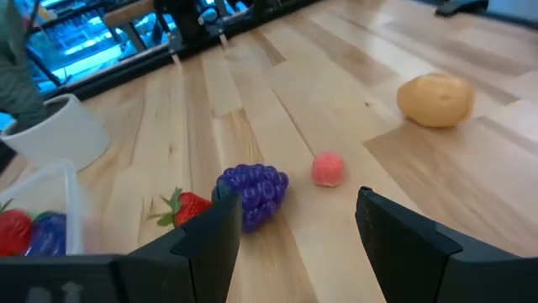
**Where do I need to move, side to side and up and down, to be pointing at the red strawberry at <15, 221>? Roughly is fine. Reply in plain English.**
22 cm to the left and 7 cm down.

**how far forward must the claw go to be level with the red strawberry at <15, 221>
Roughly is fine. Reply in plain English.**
Around 9 cm forward.

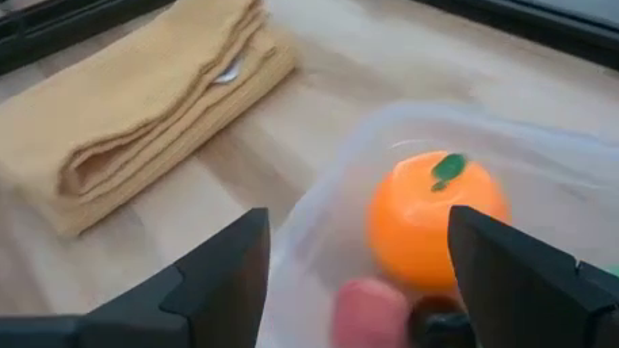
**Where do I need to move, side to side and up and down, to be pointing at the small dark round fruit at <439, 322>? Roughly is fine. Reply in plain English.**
3 cm to the right and 5 cm down.

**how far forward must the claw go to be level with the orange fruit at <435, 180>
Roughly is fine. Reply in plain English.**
Around 5 cm forward.

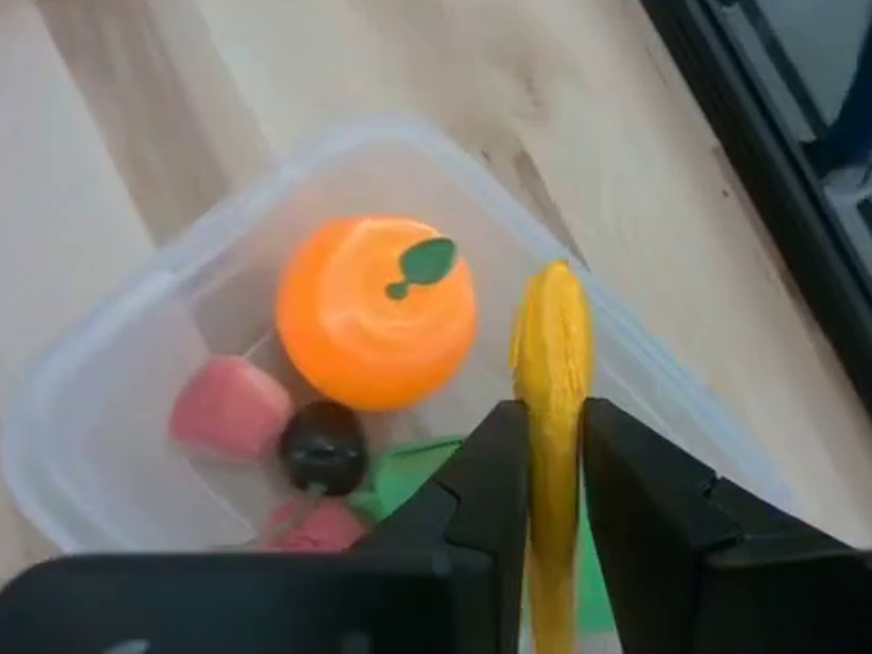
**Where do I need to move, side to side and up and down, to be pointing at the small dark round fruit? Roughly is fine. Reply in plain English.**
5 cm to the left and 3 cm down.

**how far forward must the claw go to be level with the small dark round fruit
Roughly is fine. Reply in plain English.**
Around 4 cm forward.

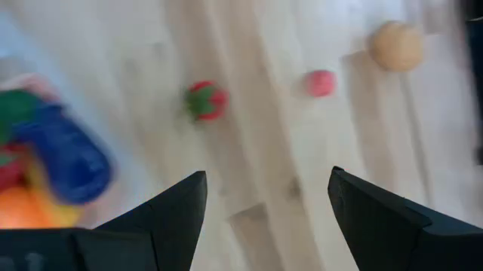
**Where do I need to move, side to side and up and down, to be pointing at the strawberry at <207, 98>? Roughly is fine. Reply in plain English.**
4 cm to the left and 2 cm up.

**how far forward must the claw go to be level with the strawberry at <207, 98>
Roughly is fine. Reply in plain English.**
Around 9 cm forward.

